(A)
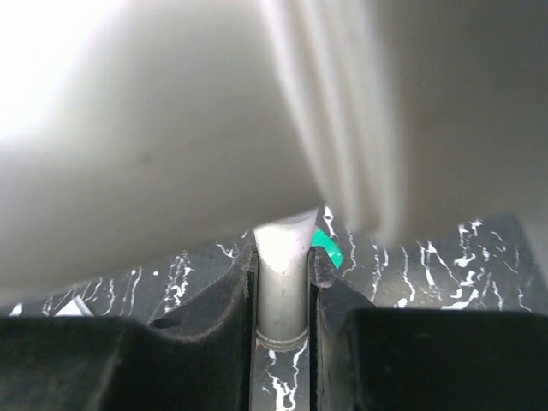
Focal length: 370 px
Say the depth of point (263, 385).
about 0.377 m
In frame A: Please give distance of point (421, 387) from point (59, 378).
about 0.029 m
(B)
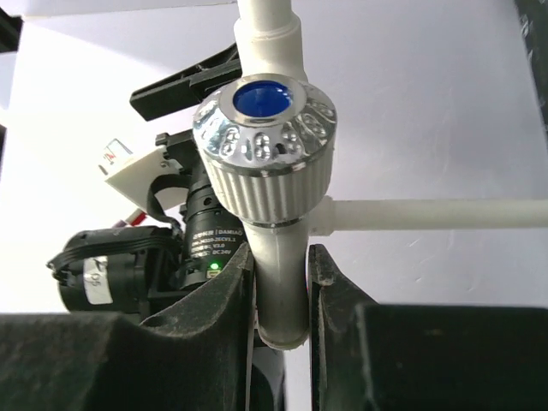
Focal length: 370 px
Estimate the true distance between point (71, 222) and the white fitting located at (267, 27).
about 0.627 m
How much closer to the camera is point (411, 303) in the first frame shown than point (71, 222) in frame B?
0.304 m
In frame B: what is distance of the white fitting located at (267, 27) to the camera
about 0.167 m
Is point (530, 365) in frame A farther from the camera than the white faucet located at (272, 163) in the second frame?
no
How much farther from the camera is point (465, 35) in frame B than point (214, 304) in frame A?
0.578 m
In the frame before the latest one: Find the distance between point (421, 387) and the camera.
about 0.029 m
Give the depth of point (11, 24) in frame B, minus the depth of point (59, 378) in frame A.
1.904 m
